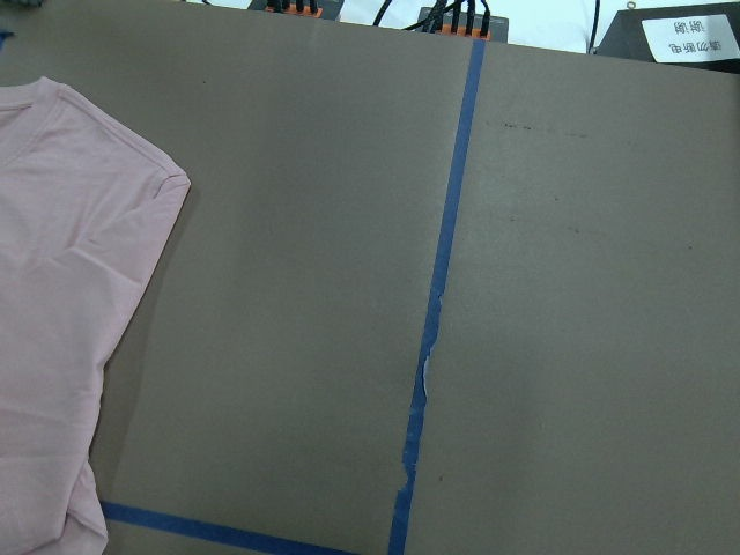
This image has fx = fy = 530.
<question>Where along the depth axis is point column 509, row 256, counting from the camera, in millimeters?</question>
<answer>Roughly 387 mm.</answer>
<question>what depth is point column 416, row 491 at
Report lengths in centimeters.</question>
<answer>Point column 416, row 491 sits about 33.9 cm away.</answer>
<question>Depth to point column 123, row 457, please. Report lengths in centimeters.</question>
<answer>I'd estimate 34.9 cm.</answer>
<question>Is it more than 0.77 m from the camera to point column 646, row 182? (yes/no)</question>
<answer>No.</answer>
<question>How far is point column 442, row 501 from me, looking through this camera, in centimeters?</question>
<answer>Maybe 33.7 cm.</answer>
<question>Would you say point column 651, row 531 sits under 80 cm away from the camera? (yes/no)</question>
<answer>Yes.</answer>
